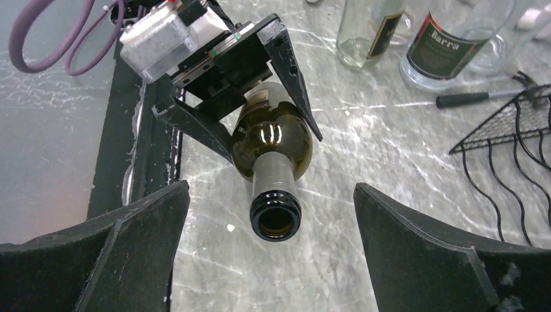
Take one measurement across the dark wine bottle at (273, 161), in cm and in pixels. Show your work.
Actual span ≈ 6.6 cm
Edge pixels: (233, 161), (309, 161)
Apparent span = 309 − 233 = 76 px
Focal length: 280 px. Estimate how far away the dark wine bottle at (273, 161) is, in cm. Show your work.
Distance = focal length × actual span ÷ apparent span = 280 × 6.6 ÷ 76 = 24.3 cm
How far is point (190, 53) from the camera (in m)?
0.17
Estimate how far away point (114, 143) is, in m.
0.42
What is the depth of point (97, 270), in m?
0.08
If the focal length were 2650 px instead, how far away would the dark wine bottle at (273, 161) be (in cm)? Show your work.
Distance = focal length × actual span ÷ apparent span = 2650 × 6.6 ÷ 76 = 230.1 cm
